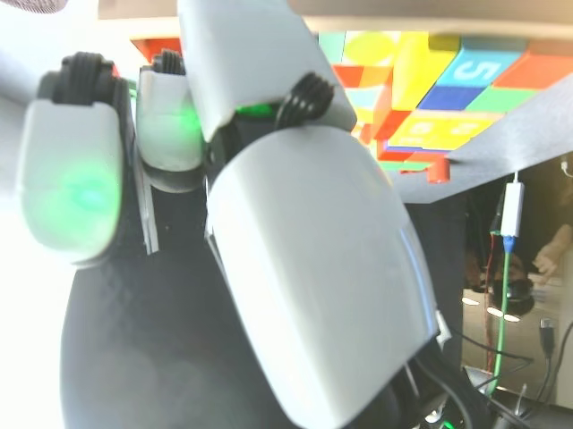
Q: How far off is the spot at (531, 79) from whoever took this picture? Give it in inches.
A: 5.3 in
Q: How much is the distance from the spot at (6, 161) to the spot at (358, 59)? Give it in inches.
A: 12.8 in
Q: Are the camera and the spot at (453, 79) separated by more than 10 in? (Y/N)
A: N
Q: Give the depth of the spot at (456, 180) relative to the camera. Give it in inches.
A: 19.1 in
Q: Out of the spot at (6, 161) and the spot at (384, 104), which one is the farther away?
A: The spot at (6, 161)
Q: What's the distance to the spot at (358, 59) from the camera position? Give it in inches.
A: 7.0 in
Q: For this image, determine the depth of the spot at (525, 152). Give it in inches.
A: 13.2 in
